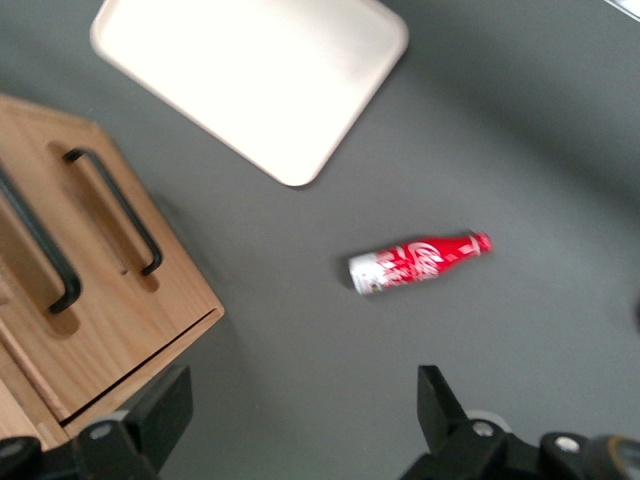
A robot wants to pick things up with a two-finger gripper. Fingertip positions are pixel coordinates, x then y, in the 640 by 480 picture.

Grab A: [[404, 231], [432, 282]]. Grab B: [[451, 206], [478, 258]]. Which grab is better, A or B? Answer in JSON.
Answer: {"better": "A", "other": "off_balance"}

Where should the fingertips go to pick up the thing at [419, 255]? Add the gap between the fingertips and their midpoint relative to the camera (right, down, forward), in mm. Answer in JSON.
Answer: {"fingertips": [[413, 233], [425, 281]], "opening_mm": 71, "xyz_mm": [132, 24, 538]}

